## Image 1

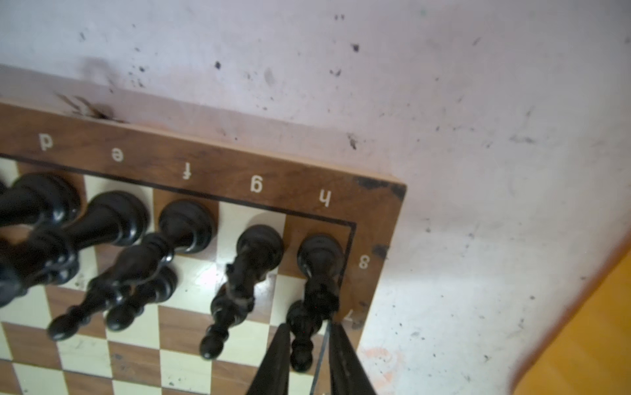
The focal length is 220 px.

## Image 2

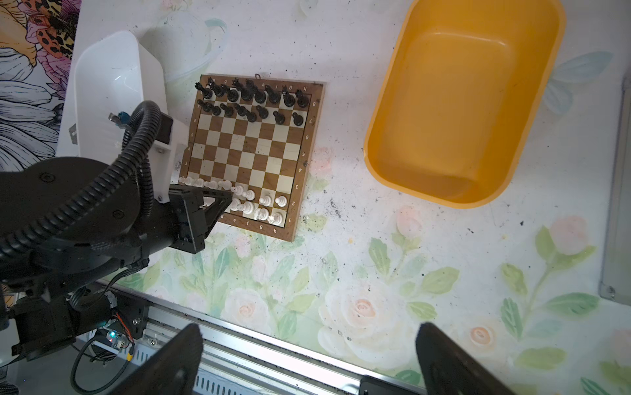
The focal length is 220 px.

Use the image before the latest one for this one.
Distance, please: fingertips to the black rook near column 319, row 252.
The gap is 1.6 inches.
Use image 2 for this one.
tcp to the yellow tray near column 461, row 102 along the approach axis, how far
About 10.8 inches.
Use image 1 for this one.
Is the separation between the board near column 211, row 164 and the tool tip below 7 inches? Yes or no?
yes
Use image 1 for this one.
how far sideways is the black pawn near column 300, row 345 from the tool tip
That's 0.1 inches to the left.
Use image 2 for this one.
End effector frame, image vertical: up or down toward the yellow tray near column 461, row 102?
It's up.
